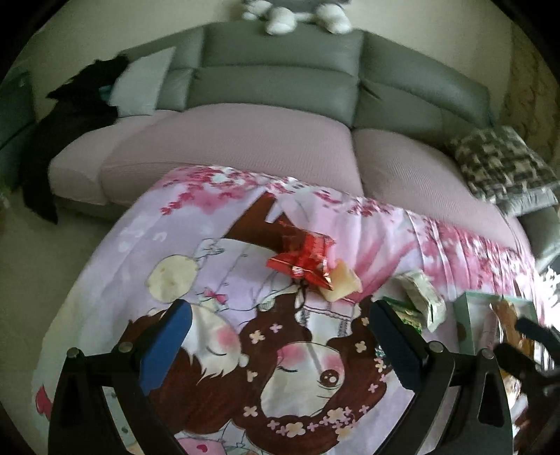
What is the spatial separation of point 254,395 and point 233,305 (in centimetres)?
9.5

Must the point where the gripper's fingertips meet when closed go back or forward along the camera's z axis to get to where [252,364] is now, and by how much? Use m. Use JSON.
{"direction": "forward", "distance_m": 0.050}

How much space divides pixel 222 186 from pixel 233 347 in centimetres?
25.4

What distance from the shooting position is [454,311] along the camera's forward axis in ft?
0.725

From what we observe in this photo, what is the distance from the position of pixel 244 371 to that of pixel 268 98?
3.000ft

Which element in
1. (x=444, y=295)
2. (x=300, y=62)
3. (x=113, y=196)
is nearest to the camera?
(x=444, y=295)

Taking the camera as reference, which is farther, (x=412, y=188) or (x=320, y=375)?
(x=412, y=188)

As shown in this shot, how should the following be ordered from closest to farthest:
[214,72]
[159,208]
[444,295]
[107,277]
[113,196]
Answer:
[107,277], [444,295], [159,208], [113,196], [214,72]

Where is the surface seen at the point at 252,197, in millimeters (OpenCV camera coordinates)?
(-42, -67, 328)

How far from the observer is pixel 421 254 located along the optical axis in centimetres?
28.7

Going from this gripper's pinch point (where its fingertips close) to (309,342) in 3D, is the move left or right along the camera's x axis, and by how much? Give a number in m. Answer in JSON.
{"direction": "right", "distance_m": 0.030}

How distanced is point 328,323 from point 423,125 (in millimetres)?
933

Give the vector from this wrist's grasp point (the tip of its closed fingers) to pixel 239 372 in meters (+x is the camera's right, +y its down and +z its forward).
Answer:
(-0.037, 0.089, 0.043)

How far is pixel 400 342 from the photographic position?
0.075m

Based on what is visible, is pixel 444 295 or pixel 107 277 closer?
pixel 107 277

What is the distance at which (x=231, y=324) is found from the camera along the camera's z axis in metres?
0.201

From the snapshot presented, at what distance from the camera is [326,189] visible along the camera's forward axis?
14.69 inches

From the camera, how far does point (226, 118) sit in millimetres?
618

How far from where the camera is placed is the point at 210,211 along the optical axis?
0.301 m

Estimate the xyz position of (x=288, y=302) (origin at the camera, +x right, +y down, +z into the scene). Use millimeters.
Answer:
(10, 65, 223)

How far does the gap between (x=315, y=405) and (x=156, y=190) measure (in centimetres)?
38.7

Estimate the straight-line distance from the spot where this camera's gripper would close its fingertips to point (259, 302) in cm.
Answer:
9.5

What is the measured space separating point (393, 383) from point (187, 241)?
29.6 cm

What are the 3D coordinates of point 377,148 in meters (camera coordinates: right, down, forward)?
(0.313, -0.296, 0.589)

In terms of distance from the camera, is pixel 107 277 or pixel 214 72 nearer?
pixel 107 277

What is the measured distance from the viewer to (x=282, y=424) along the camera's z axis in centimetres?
14.2

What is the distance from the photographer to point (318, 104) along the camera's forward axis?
748 mm
